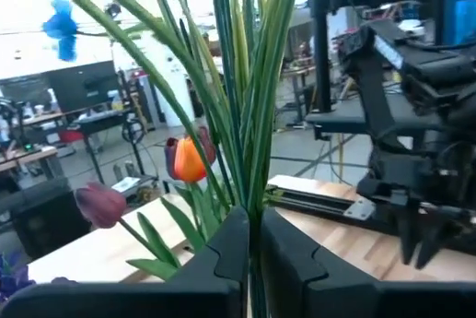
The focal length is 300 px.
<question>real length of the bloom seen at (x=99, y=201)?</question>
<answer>45 mm</answer>
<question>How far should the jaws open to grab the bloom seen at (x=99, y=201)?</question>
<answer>32 mm</answer>
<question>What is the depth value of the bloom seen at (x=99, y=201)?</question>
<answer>263 mm</answer>
